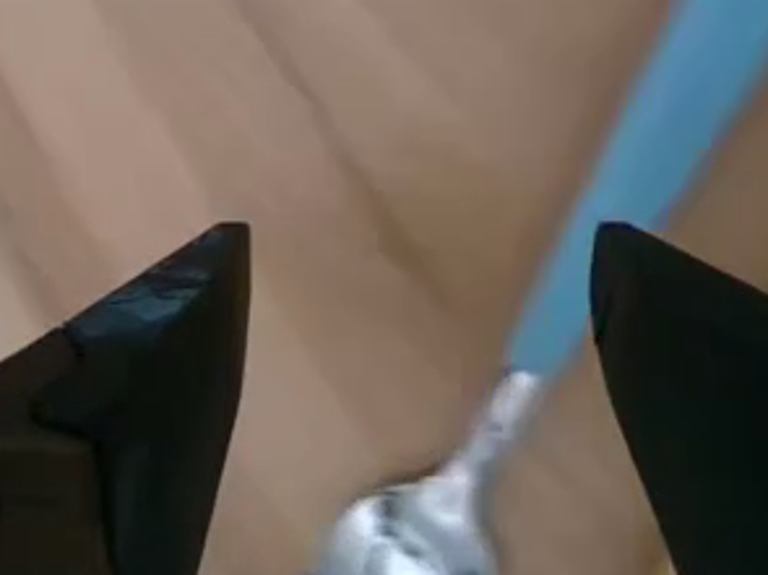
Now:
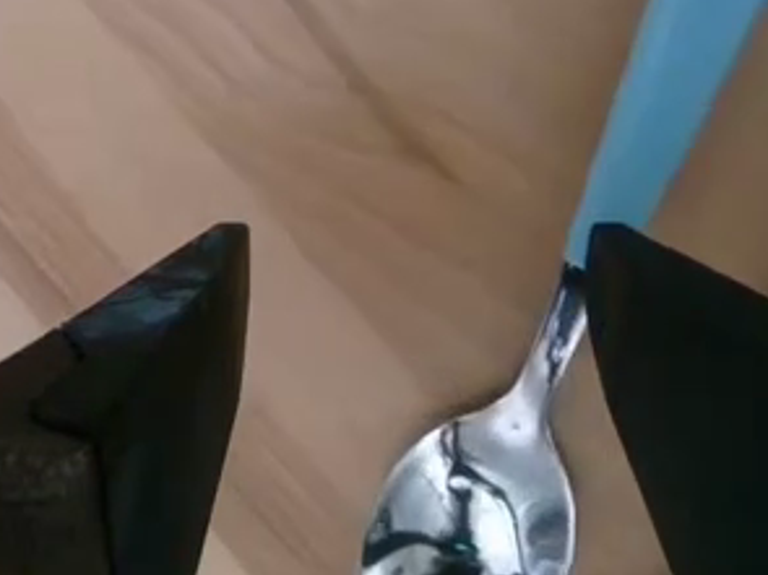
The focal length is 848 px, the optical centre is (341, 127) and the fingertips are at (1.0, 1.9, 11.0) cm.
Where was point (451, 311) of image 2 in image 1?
[406, 389]
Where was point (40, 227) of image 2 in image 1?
[69, 272]
